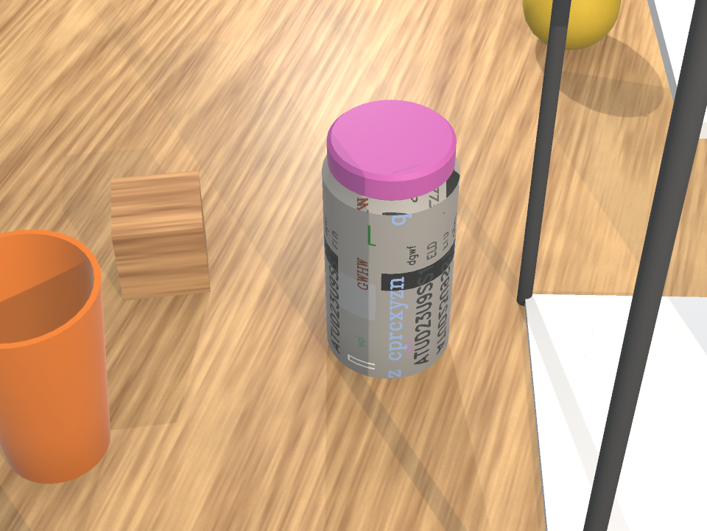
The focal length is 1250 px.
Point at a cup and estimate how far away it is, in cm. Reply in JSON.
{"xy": [54, 364], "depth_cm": 54.3}
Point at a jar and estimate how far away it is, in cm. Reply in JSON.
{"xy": [389, 237], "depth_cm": 58.0}
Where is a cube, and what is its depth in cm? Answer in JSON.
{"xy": [159, 235], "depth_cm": 67.0}
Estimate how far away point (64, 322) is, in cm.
60.8
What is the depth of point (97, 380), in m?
0.579
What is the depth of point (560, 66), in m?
0.585
